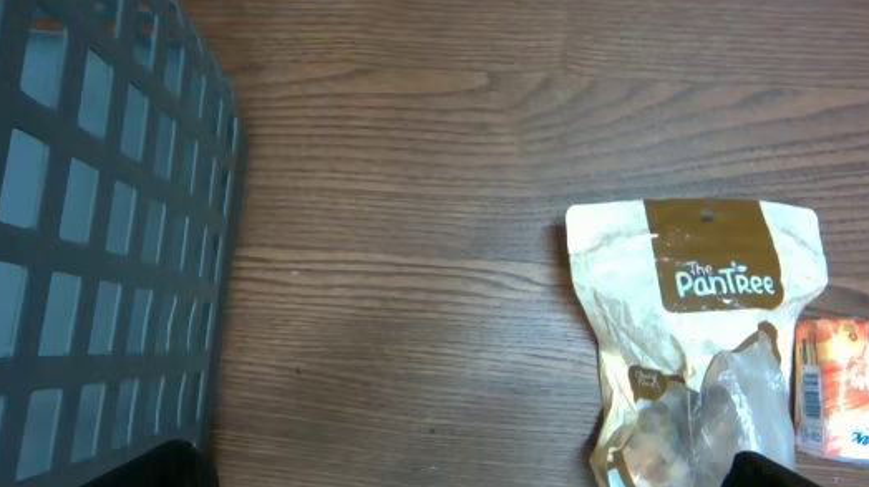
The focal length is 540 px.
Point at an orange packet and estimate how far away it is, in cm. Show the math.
Location: (856, 383)
Opposite edges: (857, 320), (857, 461)
Apparent span = 461 - 320 = 141 px
Actual span ≈ 7.6 cm
Distance = focal length * actual span / apparent span = 540 * 7.6 / 141 = 29.1 cm
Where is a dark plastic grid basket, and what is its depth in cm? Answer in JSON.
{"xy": [90, 149], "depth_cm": 17.6}
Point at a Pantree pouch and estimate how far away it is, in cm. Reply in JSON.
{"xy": [699, 272], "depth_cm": 28.1}
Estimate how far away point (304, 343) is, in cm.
32.9
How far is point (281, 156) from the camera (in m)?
0.343
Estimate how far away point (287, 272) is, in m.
0.334
